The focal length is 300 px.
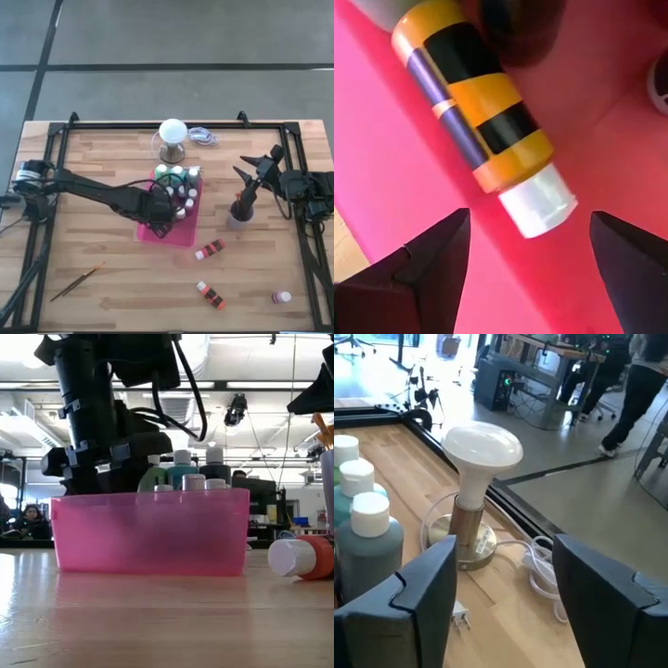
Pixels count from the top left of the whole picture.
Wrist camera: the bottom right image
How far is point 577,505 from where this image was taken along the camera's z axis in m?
2.32

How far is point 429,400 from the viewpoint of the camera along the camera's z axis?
2.63 metres

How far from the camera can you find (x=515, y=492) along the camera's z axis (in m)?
2.27

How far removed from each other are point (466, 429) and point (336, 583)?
0.675ft

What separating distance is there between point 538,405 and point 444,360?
2017 millimetres

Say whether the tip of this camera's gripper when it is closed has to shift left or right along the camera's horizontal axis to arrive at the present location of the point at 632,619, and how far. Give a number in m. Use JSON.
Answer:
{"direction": "right", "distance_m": 0.023}

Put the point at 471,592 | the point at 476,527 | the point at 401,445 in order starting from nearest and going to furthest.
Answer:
the point at 471,592
the point at 476,527
the point at 401,445

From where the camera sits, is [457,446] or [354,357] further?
[354,357]

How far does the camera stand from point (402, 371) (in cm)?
401.1

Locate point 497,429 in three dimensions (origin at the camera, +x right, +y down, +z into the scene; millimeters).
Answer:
(-5, -85, 359)

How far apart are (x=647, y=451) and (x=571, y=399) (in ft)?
4.02

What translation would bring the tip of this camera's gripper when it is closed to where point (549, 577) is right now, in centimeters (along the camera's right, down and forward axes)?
(5.6, 7.8, 27.4)

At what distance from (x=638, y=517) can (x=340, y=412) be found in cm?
221.2

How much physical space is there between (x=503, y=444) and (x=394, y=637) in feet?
0.98

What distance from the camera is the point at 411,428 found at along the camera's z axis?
2.328ft

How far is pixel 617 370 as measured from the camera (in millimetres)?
3532

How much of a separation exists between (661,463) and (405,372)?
3.34m

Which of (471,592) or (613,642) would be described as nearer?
(613,642)

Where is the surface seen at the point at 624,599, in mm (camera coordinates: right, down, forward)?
(26, 21, 65)

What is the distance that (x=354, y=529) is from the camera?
204mm

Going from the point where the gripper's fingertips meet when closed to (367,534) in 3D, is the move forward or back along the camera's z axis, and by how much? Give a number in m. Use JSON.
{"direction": "forward", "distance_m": 0.098}

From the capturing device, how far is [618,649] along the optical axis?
2.70 inches

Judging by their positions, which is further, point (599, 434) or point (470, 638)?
point (599, 434)

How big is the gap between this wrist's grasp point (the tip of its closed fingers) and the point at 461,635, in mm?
249

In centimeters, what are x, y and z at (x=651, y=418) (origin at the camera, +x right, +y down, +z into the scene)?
(214.5, -118.2, 444.2)

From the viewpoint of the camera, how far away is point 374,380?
3.48m

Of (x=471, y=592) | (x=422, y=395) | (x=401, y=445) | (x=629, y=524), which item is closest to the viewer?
(x=471, y=592)
